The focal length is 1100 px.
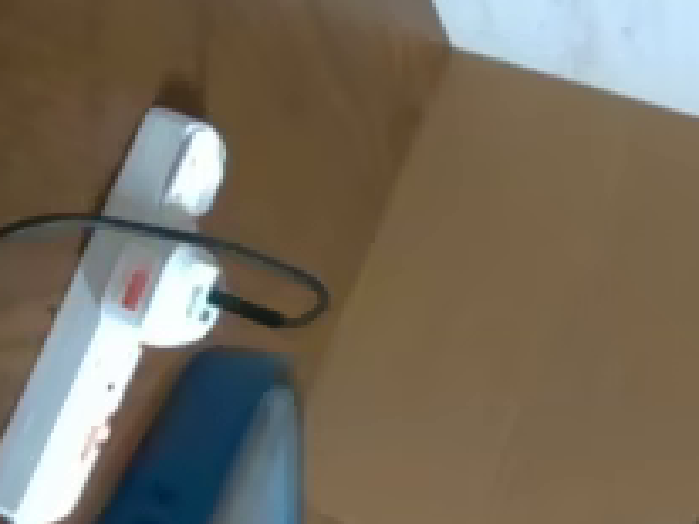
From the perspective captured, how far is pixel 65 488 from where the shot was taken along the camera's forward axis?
0.540m

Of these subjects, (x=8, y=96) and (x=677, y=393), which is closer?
(x=8, y=96)

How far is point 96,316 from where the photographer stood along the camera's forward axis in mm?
514

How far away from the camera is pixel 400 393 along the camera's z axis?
0.918 m

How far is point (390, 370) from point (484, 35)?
29.0 cm

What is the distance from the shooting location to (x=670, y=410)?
852mm

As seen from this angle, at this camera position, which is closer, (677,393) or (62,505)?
(62,505)

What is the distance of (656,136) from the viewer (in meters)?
0.902

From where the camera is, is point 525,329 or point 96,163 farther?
point 525,329

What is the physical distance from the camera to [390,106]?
0.874 meters

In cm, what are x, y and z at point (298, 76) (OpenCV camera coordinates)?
(-3.2, -11.8, 68.6)

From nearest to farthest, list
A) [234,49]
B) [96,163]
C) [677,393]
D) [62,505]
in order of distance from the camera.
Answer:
[96,163] → [62,505] → [234,49] → [677,393]

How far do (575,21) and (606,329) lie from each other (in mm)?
245

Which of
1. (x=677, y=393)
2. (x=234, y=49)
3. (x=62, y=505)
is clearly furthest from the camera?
(x=677, y=393)

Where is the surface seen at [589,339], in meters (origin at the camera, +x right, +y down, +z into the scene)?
(0.189, 0.060, 0.881)

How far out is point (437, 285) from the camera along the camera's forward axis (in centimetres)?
92.8

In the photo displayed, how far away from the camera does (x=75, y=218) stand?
1.647 ft

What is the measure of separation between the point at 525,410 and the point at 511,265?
118 mm

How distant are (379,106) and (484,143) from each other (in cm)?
13.6

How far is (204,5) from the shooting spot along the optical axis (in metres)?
0.543

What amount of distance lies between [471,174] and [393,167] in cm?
6.7

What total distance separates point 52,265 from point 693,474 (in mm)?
537

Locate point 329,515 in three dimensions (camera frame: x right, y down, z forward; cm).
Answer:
(-1.7, 20.3, 91.3)
